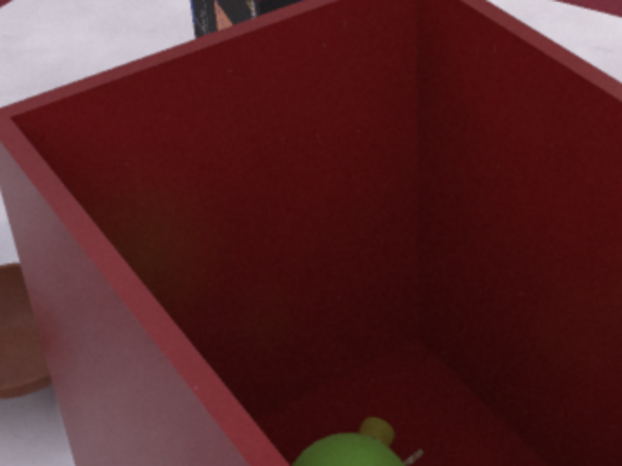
| camera depth of pixel <186, 4> | 96 centimetres. |
| camera depth of pixel <413, 413> | 61 centimetres. |
| camera depth of pixel <576, 125> | 46 centimetres. |
| camera depth of pixel <108, 336> | 40 centimetres. |
| camera depth of pixel <291, 376> | 61 centimetres. |
| camera depth of pixel <473, 187> | 55 centimetres. |
| estimated depth of pixel <257, 222> | 54 centimetres. |
| d(pixel <473, 187>, pixel <291, 376>) | 14 centimetres. |
